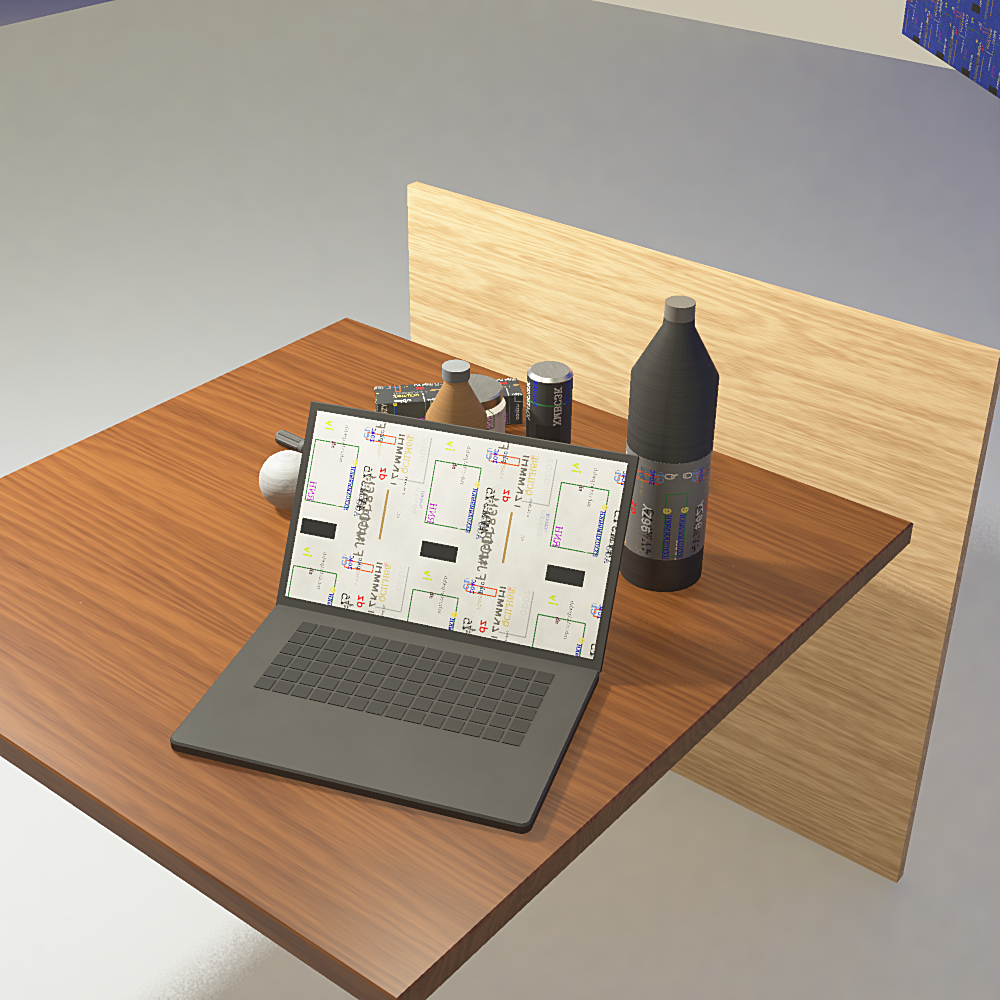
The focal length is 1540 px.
- distance from camera to the spot at (549,473): 1.5 m
- estimated depth of the bottle at (670,453): 1.5 m
- closest to lens, the can at (549,401) or the spot at (214,735): The spot at (214,735)
- the ball at (280,478) z-depth: 1.7 m
